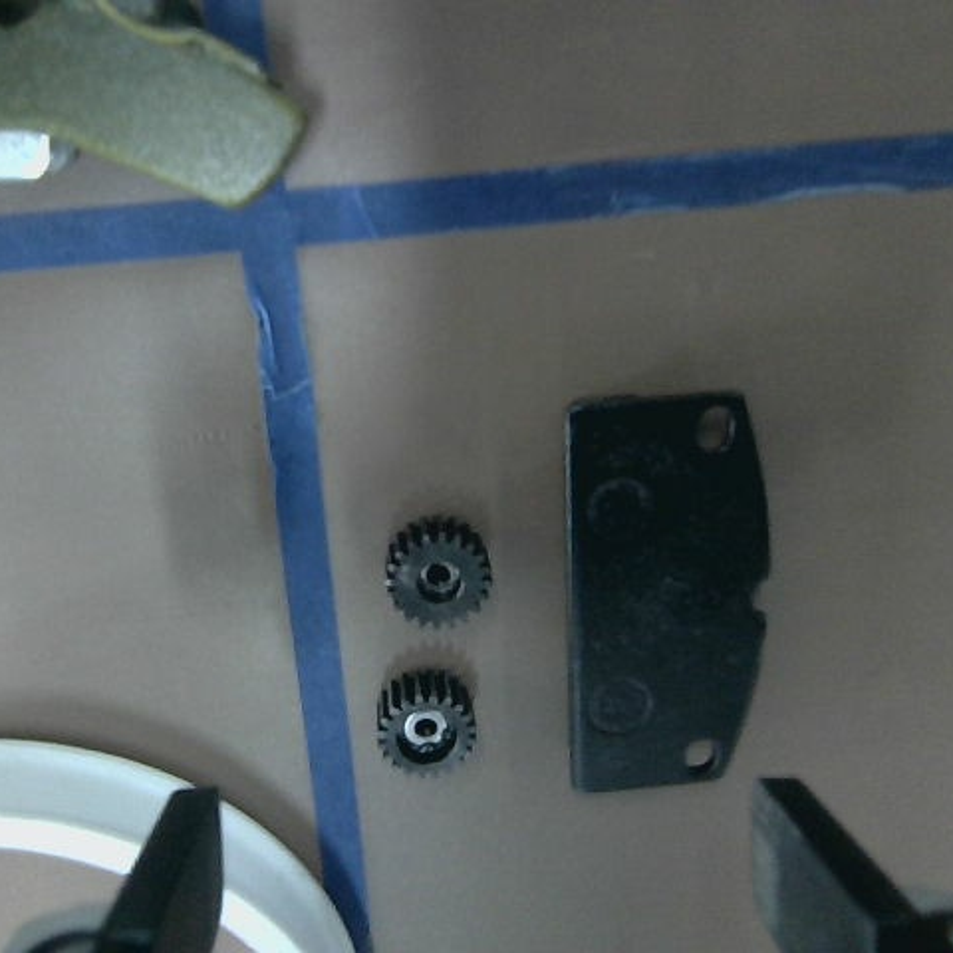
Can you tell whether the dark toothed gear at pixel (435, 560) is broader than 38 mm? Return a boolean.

false

